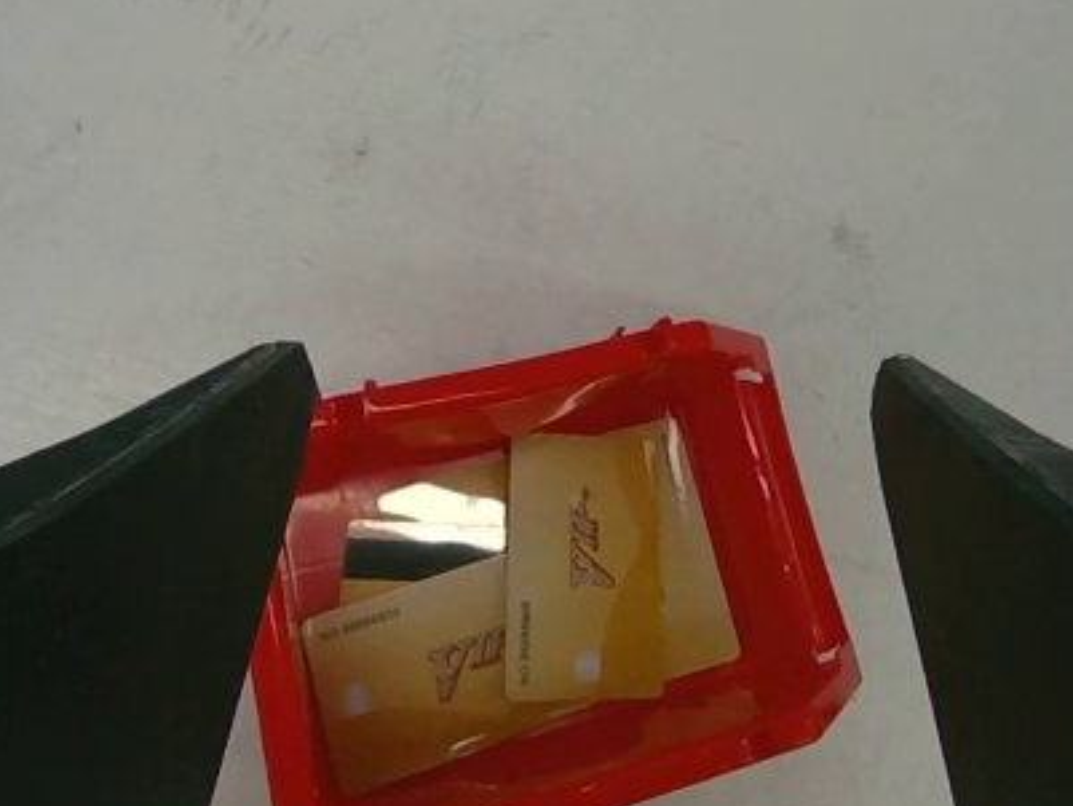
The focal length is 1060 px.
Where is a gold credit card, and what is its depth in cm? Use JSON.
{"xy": [584, 611], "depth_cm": 34.4}
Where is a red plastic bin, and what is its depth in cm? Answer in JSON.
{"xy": [763, 705], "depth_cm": 31.0}
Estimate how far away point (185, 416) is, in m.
0.11
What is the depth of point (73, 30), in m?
0.37
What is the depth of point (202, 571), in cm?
11.4
